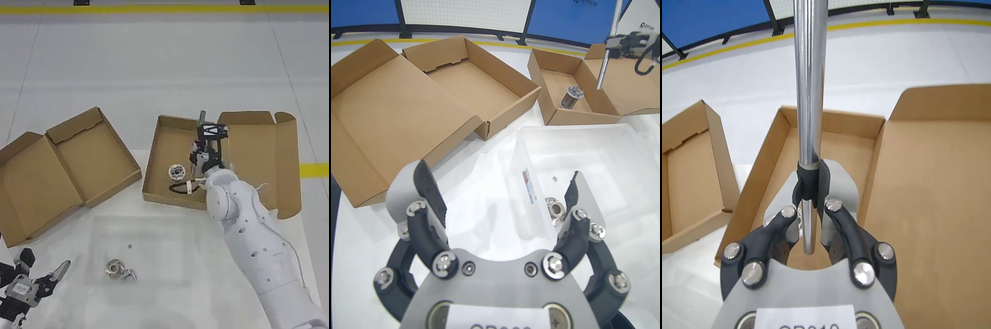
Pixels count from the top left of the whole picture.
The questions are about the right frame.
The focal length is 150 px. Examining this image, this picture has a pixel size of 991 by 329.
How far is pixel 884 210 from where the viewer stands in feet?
0.678

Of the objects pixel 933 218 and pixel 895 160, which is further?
pixel 895 160

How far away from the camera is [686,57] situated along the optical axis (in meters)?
1.291

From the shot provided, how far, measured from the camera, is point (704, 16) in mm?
1062

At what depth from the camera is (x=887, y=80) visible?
913 mm

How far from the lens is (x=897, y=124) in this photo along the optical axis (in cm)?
25.4

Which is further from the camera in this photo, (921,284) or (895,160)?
(895,160)

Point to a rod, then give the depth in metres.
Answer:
(809, 77), 0.076 metres

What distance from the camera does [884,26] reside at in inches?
44.56

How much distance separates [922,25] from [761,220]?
167.7 centimetres

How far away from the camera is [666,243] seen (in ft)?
0.810

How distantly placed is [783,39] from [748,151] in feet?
3.534

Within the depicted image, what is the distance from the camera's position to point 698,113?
370mm

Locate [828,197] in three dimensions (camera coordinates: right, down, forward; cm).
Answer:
(0.1, 2.0, 9.1)

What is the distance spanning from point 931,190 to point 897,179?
1.65 inches

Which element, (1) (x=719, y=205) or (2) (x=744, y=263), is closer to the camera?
(2) (x=744, y=263)

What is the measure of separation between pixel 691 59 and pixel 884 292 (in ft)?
6.849

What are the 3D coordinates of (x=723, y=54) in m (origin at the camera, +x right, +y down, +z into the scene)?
(-0.901, -0.967, 1.177)
